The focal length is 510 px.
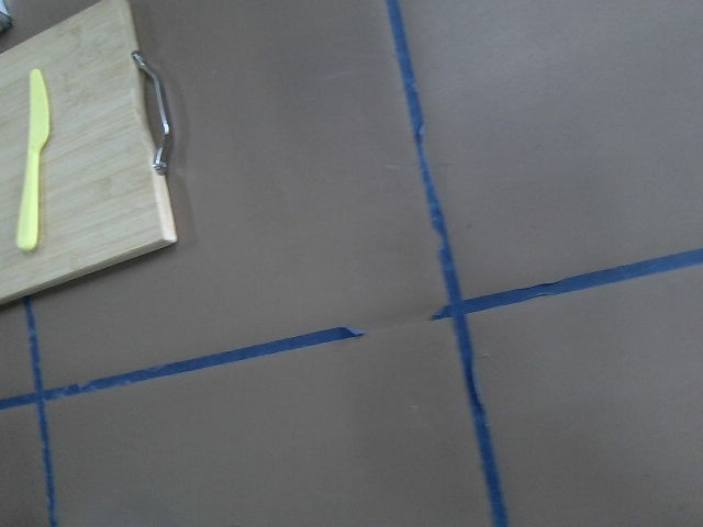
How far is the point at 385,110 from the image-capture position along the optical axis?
1.319ft

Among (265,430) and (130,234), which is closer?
(265,430)

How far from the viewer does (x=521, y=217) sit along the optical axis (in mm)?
367

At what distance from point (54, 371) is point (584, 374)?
0.457m

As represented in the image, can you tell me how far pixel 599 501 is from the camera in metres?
0.340

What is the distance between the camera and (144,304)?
45.2 cm

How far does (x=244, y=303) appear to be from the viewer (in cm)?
42.4

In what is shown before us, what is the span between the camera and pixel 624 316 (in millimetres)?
344

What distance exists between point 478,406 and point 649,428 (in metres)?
0.110

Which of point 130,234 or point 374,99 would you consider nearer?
point 374,99

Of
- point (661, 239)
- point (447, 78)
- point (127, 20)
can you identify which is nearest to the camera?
point (661, 239)

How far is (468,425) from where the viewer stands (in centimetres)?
36.7

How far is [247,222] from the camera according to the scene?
42.9 centimetres

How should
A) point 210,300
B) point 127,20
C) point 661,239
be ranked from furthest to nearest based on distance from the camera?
point 127,20, point 210,300, point 661,239

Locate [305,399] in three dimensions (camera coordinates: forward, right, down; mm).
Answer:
(403, -37, 109)

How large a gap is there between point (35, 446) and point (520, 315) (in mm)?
452

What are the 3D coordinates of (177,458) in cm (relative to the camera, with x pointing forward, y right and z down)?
(43.1, -14.9, 16.7)

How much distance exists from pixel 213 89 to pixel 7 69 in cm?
23.4

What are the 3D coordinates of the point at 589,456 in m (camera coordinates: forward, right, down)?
(0.343, 0.160, 0.132)

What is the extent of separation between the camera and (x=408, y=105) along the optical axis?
397 mm

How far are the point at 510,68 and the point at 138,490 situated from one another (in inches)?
18.13

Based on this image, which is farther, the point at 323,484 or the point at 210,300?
the point at 210,300

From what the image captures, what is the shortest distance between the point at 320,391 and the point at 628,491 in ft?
0.735
